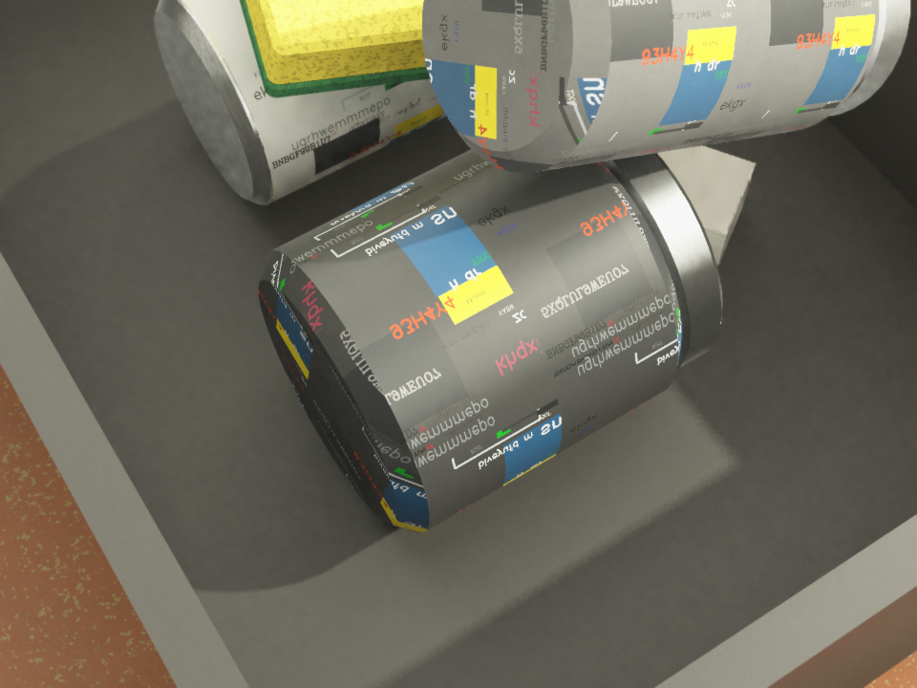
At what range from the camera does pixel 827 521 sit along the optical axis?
1.387 feet

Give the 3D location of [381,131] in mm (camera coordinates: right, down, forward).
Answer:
(-25, -69, 454)

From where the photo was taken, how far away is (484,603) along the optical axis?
1.342ft

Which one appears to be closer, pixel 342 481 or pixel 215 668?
pixel 215 668

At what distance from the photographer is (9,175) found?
48.6 centimetres

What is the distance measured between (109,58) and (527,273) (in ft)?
0.74

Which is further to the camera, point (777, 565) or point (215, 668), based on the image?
point (777, 565)

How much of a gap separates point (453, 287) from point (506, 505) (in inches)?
3.64

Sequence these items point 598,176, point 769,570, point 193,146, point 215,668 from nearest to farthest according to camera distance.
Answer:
point 215,668 → point 598,176 → point 769,570 → point 193,146

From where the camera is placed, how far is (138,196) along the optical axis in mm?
482

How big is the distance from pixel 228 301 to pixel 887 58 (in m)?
0.22

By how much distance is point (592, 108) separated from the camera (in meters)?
0.32

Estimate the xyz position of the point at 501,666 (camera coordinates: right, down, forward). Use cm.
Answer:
(1.2, 9.2, 40.0)

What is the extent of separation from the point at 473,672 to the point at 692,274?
0.420ft

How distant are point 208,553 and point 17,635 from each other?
0.193 ft

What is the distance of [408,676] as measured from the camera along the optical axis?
0.40 m

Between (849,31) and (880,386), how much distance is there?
12.9cm

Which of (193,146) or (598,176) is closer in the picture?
(598,176)

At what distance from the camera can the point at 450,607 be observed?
408 millimetres

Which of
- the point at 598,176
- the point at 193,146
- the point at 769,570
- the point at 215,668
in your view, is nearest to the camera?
the point at 215,668

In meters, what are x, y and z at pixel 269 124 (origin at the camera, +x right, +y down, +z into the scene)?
(-0.058, -0.067, 0.427)

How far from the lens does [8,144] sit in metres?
0.49

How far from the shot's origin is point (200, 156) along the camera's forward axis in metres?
0.49
